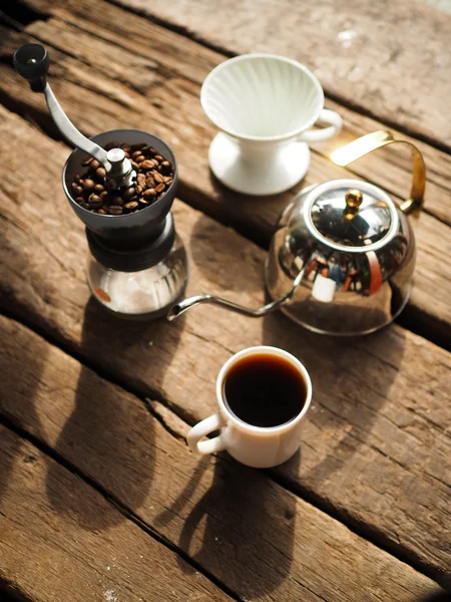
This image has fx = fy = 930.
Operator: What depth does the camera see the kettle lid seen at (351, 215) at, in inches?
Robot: 27.2in
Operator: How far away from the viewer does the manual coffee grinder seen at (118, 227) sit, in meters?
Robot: 0.649m
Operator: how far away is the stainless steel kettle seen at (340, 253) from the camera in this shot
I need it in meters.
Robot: 0.693m
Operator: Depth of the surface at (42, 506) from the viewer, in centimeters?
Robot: 67.9cm
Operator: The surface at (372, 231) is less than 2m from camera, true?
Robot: yes
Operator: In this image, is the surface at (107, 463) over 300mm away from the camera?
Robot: yes
